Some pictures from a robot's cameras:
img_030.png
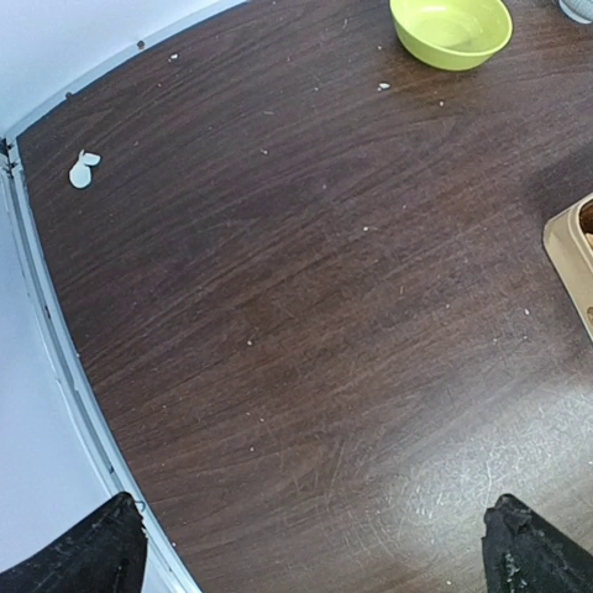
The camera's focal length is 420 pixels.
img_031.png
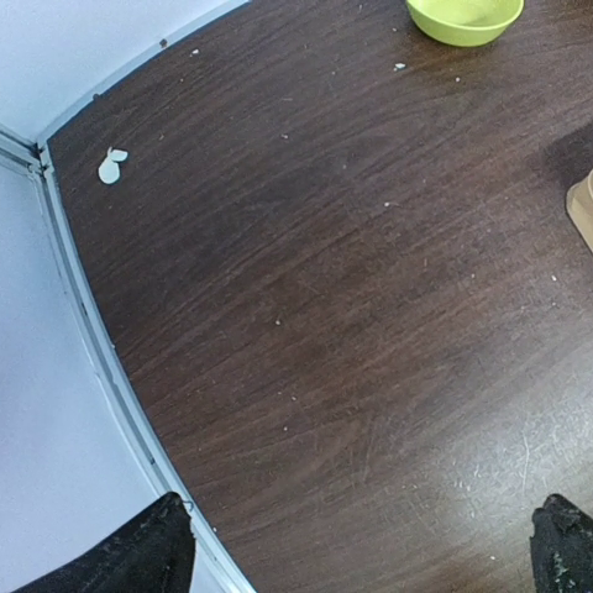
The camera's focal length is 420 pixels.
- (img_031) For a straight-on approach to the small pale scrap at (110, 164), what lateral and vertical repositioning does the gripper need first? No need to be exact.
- The offset is 10in left and 3in up.
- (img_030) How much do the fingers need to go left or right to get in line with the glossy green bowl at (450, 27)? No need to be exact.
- Just about 5in right.
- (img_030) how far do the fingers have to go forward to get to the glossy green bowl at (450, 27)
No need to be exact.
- Close to 14in.
